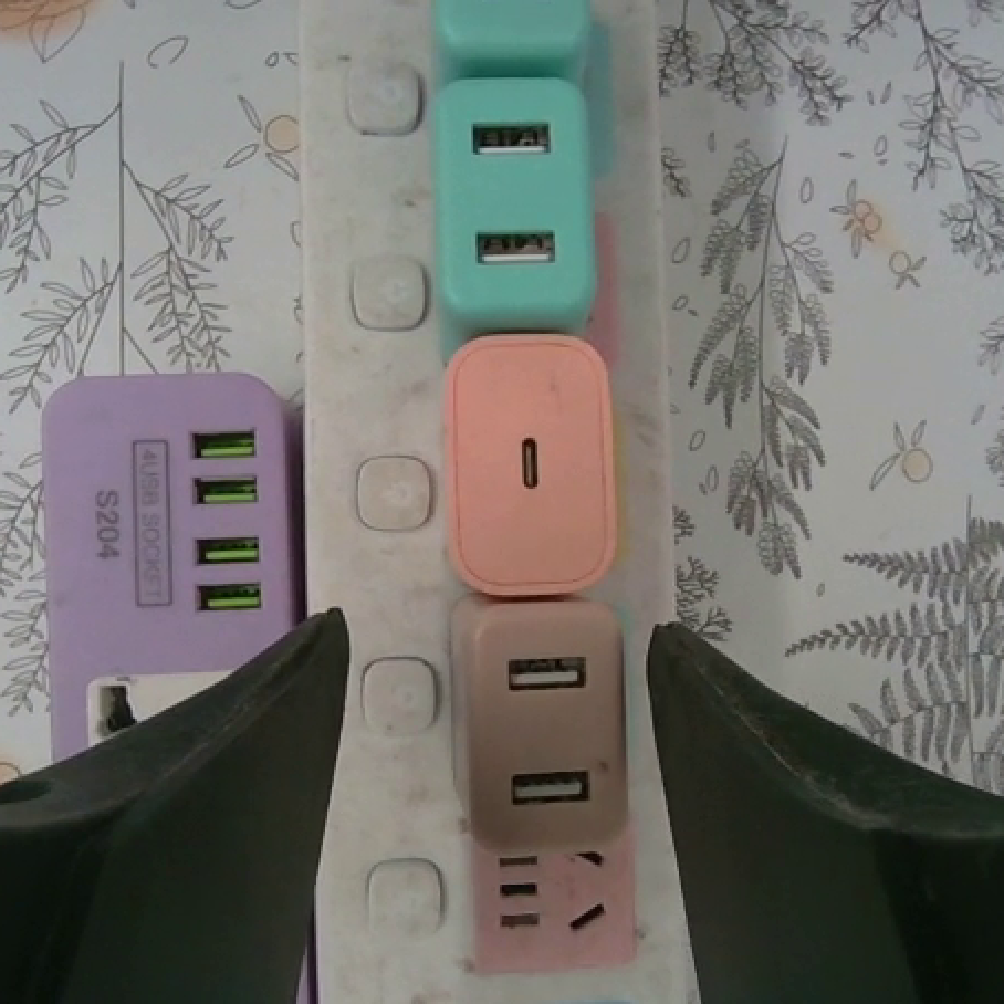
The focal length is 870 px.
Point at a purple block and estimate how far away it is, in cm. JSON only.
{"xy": [171, 553], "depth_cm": 17.6}
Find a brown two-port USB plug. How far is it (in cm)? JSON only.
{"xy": [540, 719], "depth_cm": 13.7}
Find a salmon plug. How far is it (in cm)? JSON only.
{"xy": [531, 465], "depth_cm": 14.1}
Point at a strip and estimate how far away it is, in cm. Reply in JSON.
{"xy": [381, 573], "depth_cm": 18.0}
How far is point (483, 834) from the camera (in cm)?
13.7
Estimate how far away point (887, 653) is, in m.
0.220
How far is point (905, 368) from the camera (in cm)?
22.3
